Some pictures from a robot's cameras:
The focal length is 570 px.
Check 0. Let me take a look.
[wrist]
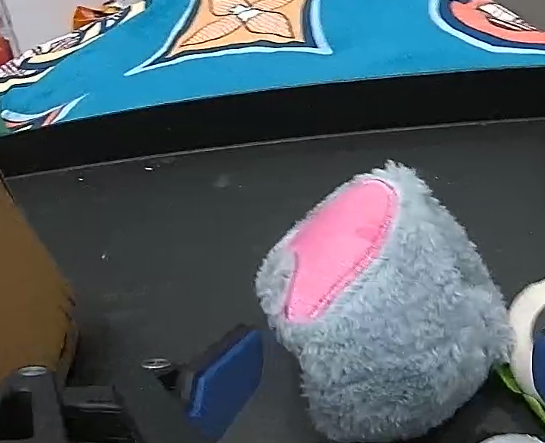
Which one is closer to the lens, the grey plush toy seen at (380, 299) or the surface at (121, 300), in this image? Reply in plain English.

The grey plush toy seen at (380, 299) sits closer.

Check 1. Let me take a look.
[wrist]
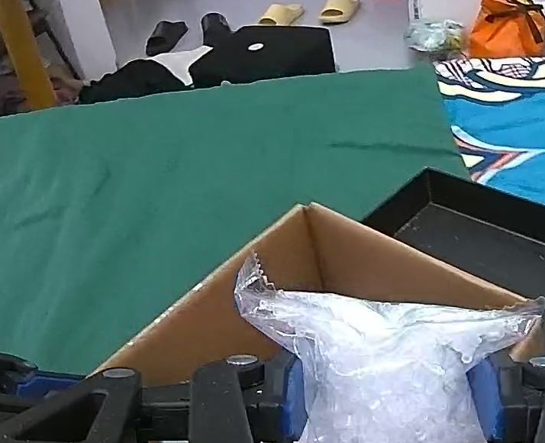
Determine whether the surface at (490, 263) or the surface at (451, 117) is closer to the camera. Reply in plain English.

The surface at (490, 263), I think.

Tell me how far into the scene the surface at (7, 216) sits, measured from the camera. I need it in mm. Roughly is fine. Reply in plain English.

Roughly 627 millimeters.

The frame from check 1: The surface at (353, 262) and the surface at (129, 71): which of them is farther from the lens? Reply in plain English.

Probably the surface at (129, 71).

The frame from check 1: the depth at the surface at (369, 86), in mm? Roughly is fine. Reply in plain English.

That's 639 millimeters.

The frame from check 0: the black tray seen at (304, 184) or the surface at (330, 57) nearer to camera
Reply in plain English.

The black tray seen at (304, 184), it seems.

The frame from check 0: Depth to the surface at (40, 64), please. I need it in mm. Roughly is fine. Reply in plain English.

Looks like 567 millimeters.

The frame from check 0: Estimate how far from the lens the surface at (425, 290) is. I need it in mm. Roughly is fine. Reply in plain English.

About 152 millimeters from the camera.

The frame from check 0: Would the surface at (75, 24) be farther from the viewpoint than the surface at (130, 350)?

Yes.

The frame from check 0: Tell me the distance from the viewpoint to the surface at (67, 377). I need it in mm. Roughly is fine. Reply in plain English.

244 millimeters.

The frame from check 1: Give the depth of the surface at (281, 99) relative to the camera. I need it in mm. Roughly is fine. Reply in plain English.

Depth: 661 millimeters.

